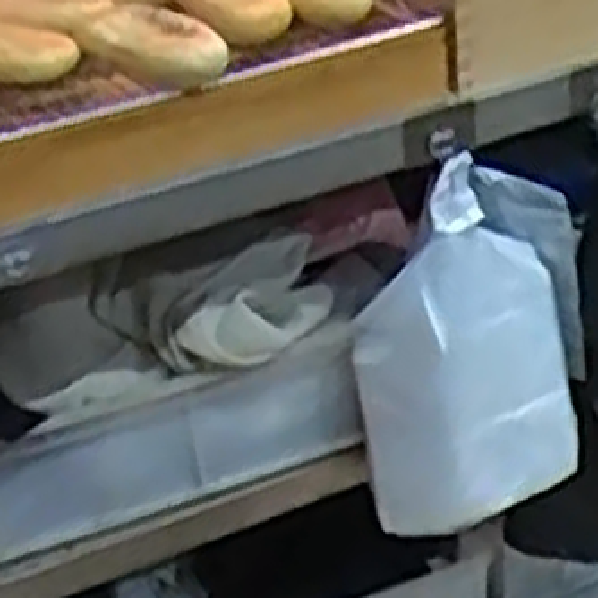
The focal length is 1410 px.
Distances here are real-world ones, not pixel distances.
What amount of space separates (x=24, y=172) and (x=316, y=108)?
21.9 cm

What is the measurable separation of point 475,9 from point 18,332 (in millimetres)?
428

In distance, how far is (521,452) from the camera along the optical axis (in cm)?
121.4

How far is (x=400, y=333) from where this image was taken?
1.138 m

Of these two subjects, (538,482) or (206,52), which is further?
(538,482)

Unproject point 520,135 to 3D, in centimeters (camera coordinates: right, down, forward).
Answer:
(17.7, -13.0, 114.9)

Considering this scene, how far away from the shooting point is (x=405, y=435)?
113.5cm

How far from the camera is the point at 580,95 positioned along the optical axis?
1.164 meters

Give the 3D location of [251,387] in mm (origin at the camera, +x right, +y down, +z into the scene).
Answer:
(-39, 74, 1169)

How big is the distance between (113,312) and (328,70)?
0.926 feet

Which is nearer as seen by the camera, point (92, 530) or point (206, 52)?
point (206, 52)

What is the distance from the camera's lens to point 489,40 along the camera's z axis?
109.6 cm

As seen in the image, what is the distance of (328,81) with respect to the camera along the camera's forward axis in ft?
3.452

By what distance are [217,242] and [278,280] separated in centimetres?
6.1

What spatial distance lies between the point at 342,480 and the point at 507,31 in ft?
1.366

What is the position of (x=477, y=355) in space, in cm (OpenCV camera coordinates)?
(14.6, 4.7, 116.0)

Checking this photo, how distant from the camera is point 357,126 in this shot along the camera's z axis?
1.075 meters

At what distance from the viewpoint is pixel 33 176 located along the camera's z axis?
993 mm

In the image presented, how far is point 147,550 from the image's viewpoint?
1.203 meters

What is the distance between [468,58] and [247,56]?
175 mm
